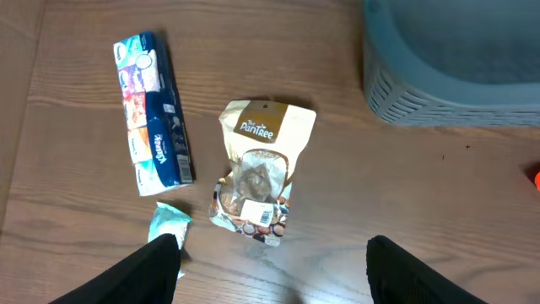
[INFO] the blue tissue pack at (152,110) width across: 9 cm
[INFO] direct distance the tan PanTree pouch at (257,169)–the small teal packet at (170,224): 16 cm
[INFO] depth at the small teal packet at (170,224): 42 cm
